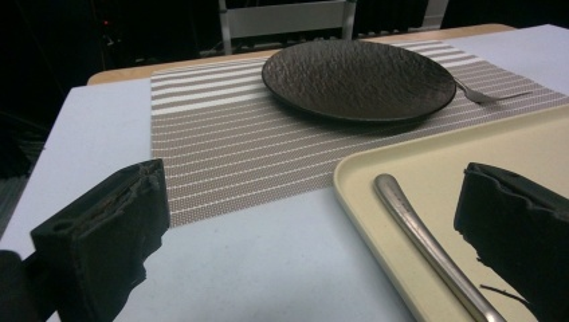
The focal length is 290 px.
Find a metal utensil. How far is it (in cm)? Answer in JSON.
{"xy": [477, 305], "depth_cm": 14.8}
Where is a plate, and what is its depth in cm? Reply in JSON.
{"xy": [346, 79], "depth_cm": 34.5}
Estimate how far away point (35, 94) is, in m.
1.08
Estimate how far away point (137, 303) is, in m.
0.15
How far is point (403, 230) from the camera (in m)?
0.19
